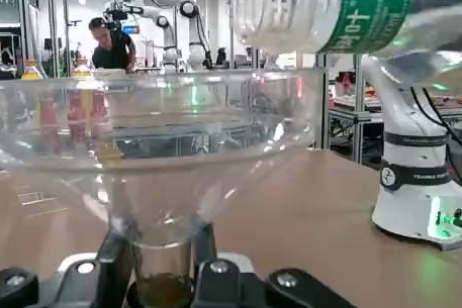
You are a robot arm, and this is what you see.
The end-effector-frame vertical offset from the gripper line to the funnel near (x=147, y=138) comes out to 1.9 inches up.
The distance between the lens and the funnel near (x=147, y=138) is 4.0 inches.
